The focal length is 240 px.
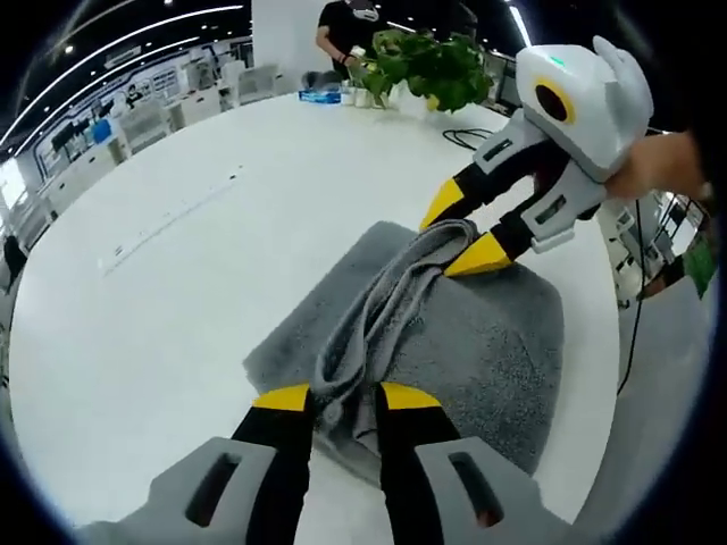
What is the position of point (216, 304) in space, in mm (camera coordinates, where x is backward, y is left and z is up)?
(-176, 115, -23)

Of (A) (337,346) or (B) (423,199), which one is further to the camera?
(B) (423,199)

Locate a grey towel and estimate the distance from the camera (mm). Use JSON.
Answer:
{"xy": [478, 341], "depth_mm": 138}

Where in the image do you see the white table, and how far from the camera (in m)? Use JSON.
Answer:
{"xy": [170, 296], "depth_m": 0.176}

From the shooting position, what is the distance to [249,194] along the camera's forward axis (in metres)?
0.274

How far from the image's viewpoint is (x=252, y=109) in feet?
2.012

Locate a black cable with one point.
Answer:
(467, 137)

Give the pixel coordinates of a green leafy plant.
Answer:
(426, 63)

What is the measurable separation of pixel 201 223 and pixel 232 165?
0.155 meters

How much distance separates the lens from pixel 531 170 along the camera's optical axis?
5.28 inches

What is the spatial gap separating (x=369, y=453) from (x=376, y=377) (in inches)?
1.66

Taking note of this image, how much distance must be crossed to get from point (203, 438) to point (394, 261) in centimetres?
18.4

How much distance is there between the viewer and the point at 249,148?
37.7 centimetres

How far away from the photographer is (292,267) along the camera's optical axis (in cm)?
20.5

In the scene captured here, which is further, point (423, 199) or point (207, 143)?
point (207, 143)

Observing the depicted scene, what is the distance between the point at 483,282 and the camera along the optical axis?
0.535 ft

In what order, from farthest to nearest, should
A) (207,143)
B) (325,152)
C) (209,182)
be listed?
(207,143) → (325,152) → (209,182)

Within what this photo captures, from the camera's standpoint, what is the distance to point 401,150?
15.22 inches

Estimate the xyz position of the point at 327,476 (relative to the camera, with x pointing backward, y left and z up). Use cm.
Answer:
(-10.8, 1.7, -12.0)

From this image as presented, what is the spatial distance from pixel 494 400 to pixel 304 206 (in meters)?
0.256

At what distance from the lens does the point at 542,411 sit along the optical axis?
0.101m
